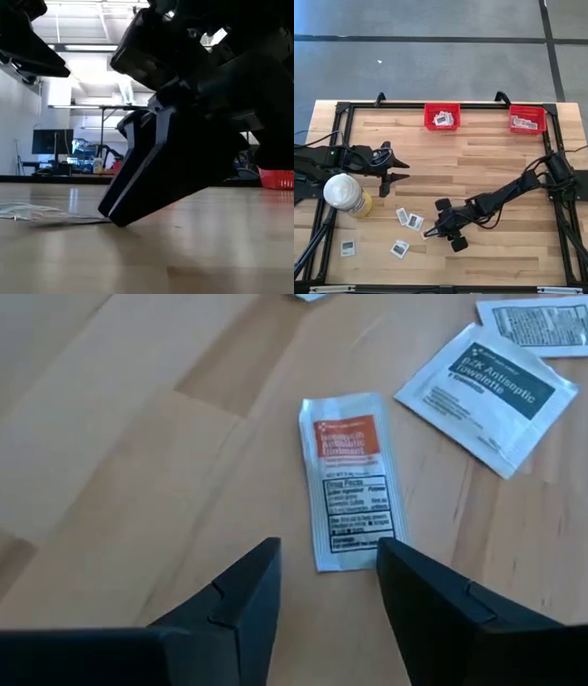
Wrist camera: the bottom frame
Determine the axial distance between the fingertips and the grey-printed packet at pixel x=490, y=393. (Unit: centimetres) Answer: 4 centimetres along the approach axis.
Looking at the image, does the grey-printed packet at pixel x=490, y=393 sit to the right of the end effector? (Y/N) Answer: Y
